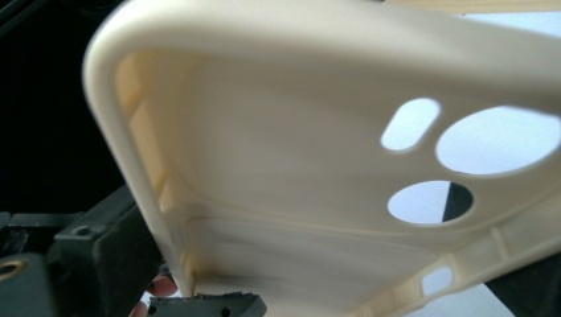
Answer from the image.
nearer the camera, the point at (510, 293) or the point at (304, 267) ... point at (510, 293)
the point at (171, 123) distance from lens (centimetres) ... 6.1
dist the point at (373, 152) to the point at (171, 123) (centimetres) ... 4.4
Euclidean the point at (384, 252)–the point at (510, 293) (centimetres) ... 3.0
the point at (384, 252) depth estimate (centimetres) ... 8.4
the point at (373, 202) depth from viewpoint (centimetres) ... 7.1
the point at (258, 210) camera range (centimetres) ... 7.7
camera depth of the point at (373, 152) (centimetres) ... 6.2
